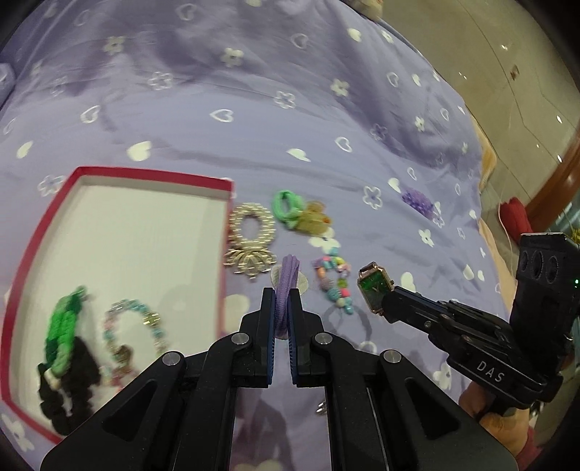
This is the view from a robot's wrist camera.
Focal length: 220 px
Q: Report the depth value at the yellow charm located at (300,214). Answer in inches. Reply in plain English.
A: The scene depth at the yellow charm located at (300,214) is 10.1 in.
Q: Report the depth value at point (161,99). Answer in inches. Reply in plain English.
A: The scene depth at point (161,99) is 11.2 in.
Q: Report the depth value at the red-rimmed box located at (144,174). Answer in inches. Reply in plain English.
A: The scene depth at the red-rimmed box located at (144,174) is 8.5 in.
